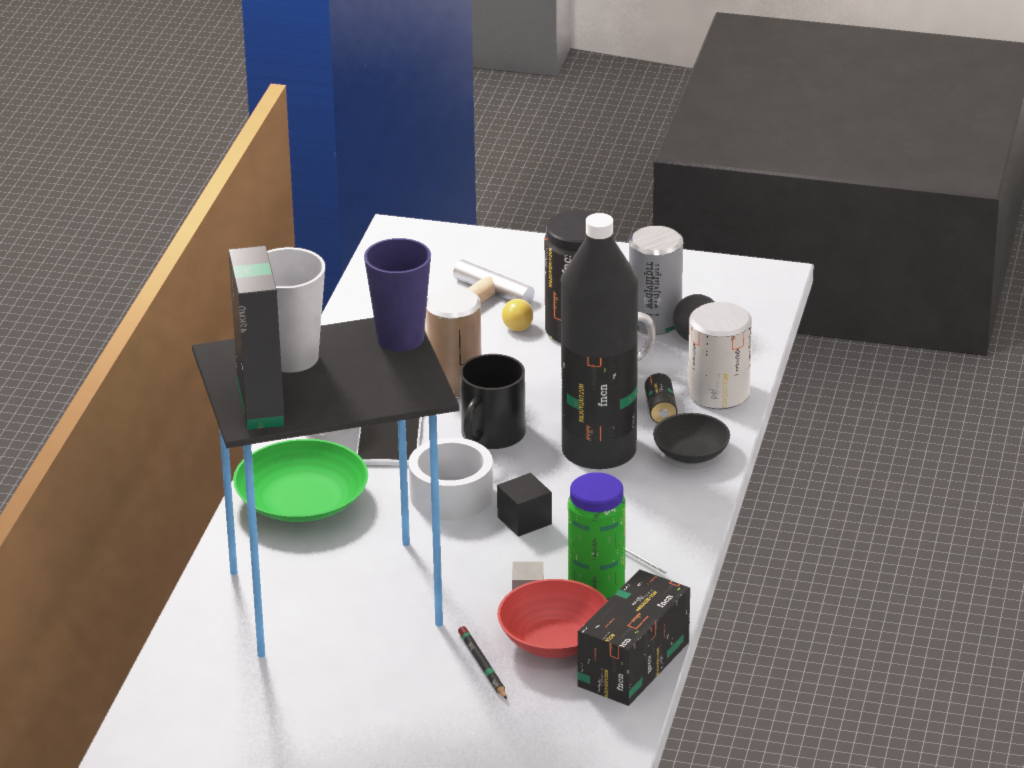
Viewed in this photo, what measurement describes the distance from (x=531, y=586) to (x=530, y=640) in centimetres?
6.4

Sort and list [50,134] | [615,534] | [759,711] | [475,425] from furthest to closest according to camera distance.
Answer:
[50,134], [759,711], [475,425], [615,534]

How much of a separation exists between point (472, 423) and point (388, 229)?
50.9 centimetres

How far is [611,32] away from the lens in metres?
6.679

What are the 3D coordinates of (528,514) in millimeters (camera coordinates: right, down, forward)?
(19, 147, 3823)

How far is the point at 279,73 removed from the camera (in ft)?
15.306

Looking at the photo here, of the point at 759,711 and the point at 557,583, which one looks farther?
the point at 759,711

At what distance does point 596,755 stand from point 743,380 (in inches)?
26.53

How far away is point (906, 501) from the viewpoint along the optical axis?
213.80 inches

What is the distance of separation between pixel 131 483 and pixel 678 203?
2000 mm

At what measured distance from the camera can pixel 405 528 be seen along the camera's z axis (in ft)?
12.487

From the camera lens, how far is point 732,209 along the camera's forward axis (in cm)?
573.9

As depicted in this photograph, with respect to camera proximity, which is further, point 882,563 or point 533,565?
point 882,563

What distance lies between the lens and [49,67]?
669.3 centimetres

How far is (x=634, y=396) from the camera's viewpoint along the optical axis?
391.5 cm

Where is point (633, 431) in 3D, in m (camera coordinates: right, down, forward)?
(0.141, 0.055, 3.940)

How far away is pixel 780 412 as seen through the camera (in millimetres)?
5647
